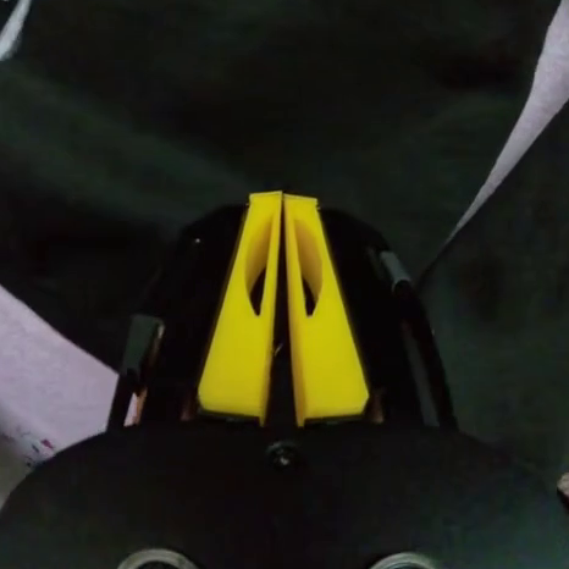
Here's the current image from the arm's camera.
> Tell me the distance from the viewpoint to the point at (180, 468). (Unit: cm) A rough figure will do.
Measured from the camera, the point at (180, 468) is 5 cm away.
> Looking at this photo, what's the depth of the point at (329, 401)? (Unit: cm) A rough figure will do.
The point at (329, 401) is at a depth of 7 cm.
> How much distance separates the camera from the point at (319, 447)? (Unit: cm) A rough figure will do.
The depth at the point at (319, 447) is 5 cm.
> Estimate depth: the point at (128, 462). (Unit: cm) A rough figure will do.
Seen from the camera, the point at (128, 462) lies at a depth of 5 cm.
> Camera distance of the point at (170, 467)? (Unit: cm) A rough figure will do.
The point at (170, 467) sits 5 cm from the camera.
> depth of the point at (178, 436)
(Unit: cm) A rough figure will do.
The depth of the point at (178, 436) is 6 cm.
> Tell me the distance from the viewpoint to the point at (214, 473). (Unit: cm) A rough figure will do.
Seen from the camera, the point at (214, 473) lies at a depth of 5 cm.
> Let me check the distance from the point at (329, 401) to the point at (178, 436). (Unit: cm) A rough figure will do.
The distance separating the point at (329, 401) and the point at (178, 436) is roughly 3 cm.
